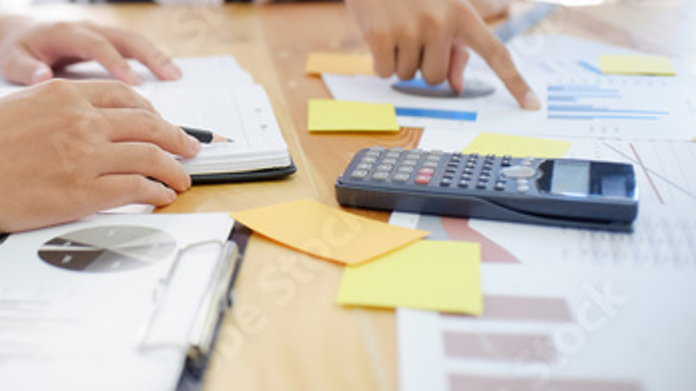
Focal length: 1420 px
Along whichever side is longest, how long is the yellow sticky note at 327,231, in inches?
I'd say 3.5 in.

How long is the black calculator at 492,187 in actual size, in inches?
My estimate is 5.5 in.

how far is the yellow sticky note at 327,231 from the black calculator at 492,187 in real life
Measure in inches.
3.2 in

